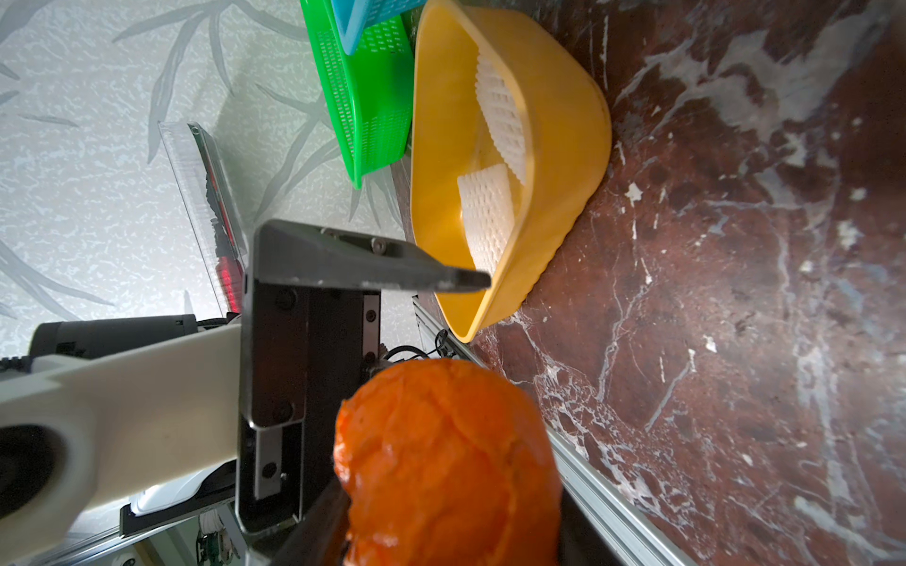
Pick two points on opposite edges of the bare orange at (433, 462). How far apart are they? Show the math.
Real span ≈ 4.9 cm
Edges: (334, 462), (555, 462)
Span in pixels = 555 - 334 = 221 px
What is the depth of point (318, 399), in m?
0.13
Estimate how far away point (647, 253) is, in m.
0.18
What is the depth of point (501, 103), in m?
0.21
